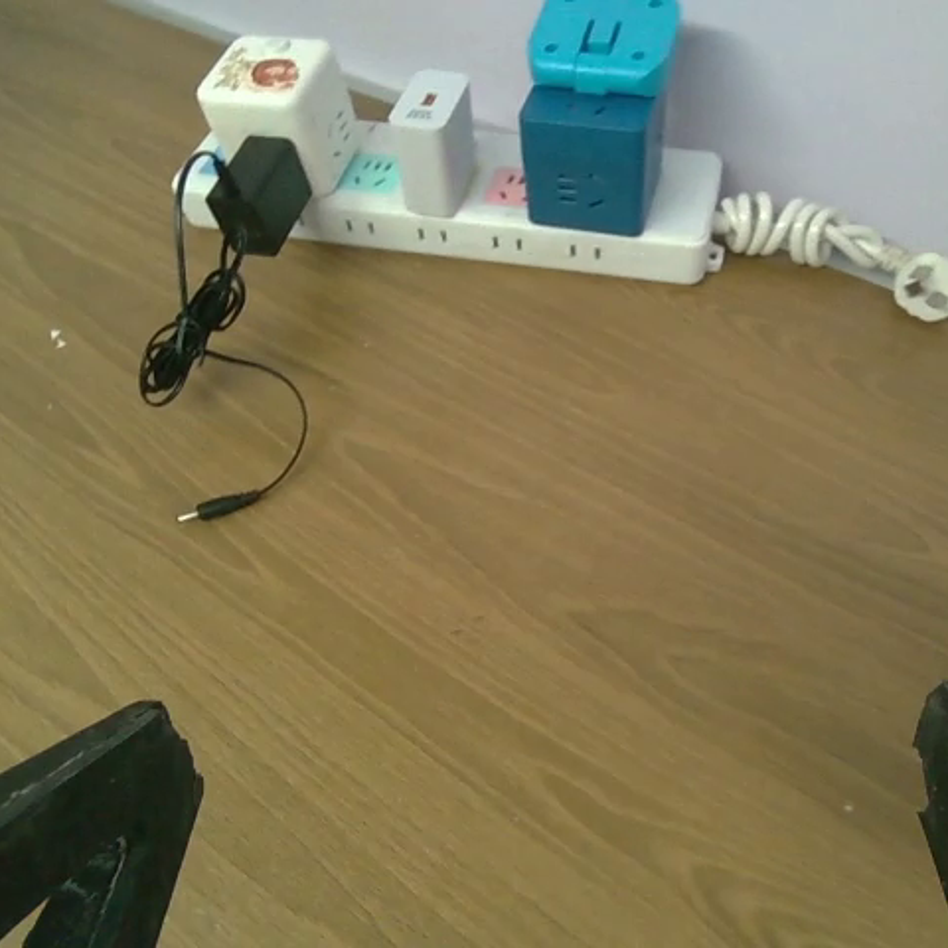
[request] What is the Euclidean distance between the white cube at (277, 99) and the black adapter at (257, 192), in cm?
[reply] 4.6
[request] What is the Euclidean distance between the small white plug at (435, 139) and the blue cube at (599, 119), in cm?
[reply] 7.9
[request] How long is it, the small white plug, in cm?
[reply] 6.9
